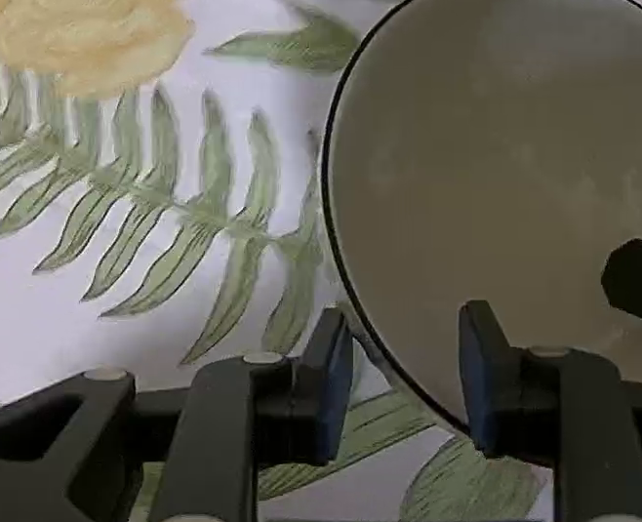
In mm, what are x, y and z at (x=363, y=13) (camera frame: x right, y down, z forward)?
(18, -111, 316)

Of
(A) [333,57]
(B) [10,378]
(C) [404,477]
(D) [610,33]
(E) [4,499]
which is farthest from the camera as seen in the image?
(A) [333,57]

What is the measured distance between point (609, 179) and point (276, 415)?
0.359ft

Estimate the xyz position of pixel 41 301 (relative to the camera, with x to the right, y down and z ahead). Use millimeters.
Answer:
(-97, 16, 242)

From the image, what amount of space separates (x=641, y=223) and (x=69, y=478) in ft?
0.480

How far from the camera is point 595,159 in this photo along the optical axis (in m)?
0.168

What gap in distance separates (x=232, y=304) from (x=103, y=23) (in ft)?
0.420

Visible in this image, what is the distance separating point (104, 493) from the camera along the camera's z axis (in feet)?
0.270

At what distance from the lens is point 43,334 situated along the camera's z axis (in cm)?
23.8

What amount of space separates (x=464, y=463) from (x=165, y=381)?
11.1 cm

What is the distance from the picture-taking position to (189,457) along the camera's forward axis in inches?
3.10

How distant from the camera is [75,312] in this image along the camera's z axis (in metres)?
0.244

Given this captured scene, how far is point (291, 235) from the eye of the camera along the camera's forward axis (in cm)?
27.2

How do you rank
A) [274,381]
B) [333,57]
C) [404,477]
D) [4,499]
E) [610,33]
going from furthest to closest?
[333,57], [404,477], [610,33], [274,381], [4,499]

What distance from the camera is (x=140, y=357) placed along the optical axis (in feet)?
0.801

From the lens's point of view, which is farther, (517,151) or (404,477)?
(404,477)

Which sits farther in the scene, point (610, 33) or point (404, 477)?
point (404, 477)

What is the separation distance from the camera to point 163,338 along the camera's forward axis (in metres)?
0.248

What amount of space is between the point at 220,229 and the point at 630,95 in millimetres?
155

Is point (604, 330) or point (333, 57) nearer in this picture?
point (604, 330)

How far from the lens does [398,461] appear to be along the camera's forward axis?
0.253 meters

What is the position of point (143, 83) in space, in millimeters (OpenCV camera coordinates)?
(-71, -68, 277)
